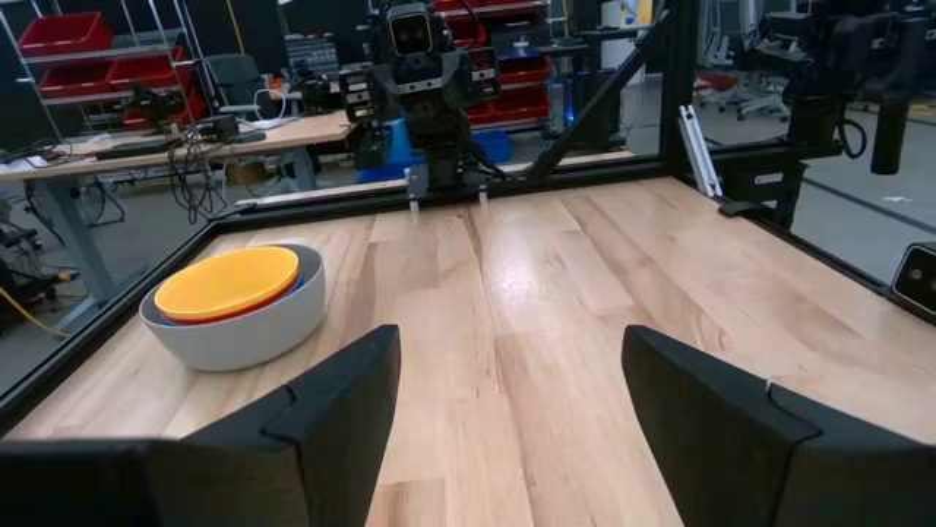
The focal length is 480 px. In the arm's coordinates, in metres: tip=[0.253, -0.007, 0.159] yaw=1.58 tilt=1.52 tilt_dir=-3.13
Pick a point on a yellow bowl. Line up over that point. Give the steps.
Yellow bowl: at (227, 283)
Spot straight below the gripper: below the picture
Gap right in the picture ≈ -0.248 m
Gap up in the picture ≈ 0.302 m
Picture right, in the arm's axes = (cos(yaw), sin(yaw)) = (cos(1.58), sin(1.58)) = (-0.009, 1.000)
Picture up, in the arm's axes = (-sin(yaw), cos(yaw)) = (-1.000, -0.009)
Move = gap right × picture right + gap up × picture up = -0.248 × (-0.009, 1.000) + 0.302 × (-1.000, -0.009) = (-0.300, -0.251) m
New position = tip + move = (0.253, -0.007) + (-0.300, -0.251) = (-0.047, -0.258) m
Length of the move = √((-0.300)² + (-0.251)²) = 0.391 m
Lined up to begin with (within 0.02 m)? 0.391 ≥ 0.02, so no
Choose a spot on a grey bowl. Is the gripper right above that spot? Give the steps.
Grey bowl: at (242, 333)
Spot straight below the gripper: below the picture
Gap right in the picture ≈ -0.214 m
Gap up in the picture ≈ 0.244 m
Picture right, in the arm's axes = (cos(yaw), sin(yaw)) = (cos(1.58), sin(1.58)) = (-0.009, 1.000)
Picture up, in the arm's axes = (-sin(yaw), cos(yaw)) = (-1.000, -0.009)
Move = gap right × picture right + gap up × picture up = -0.214 × (-0.009, 1.000) + 0.244 × (-1.000, -0.009) = (-0.242, -0.216) m
New position = tip + move = (0.253, -0.007) + (-0.242, -0.216) = (0.011, -0.223) m
Length of the move = √((-0.242)² + (-0.216)²) = 0.324 m
Lined up (within 0.02 m)? 0.324 ≥ 0.02, so no
